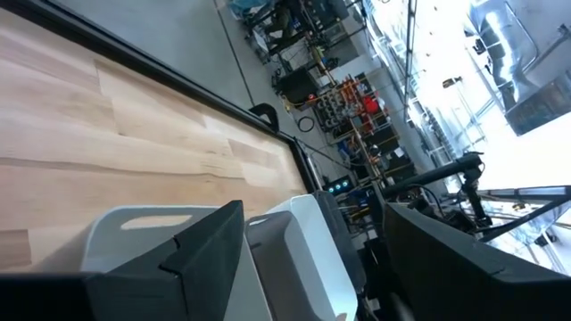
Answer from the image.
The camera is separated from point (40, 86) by 22.4 cm.
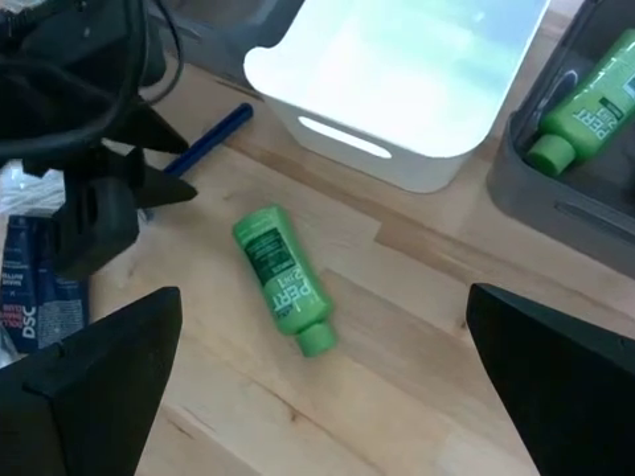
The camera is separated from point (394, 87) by 31.1 cm.
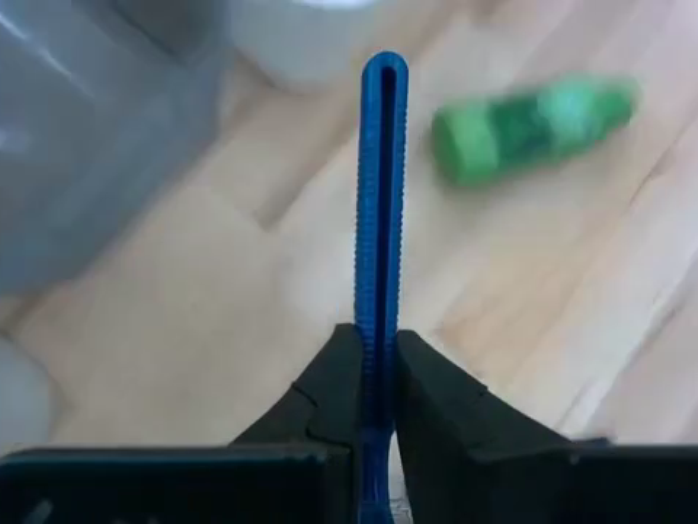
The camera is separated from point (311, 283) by 21.8 cm.
